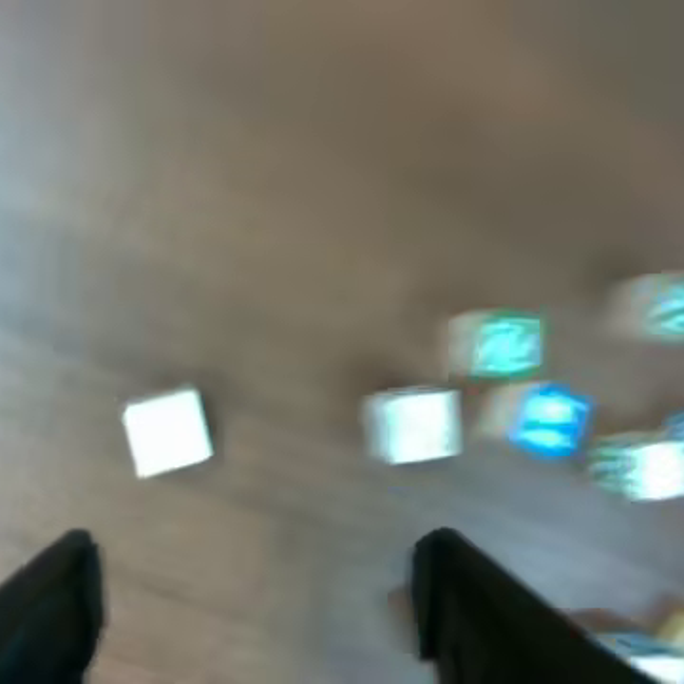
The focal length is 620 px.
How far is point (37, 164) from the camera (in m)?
0.29
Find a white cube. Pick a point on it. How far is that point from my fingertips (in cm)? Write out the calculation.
Where the fingertips would meet: pixel (261, 562), depth ≈ 9.5 cm
White cube: pixel (168, 432), depth ≈ 27.7 cm
Forward = object depth − fingertip depth = 27.7 − 9.5 = 18.2 cm
Right of the fingertips ≈ -4.3 cm
Down from the fingertips ≈ 0.6 cm
Straight-line distance = √(forward² + right² + down²) = √(18.2² + (-4.3)² + 0.6²) = 18.7 cm
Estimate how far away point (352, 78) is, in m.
0.33
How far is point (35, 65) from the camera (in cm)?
29.0
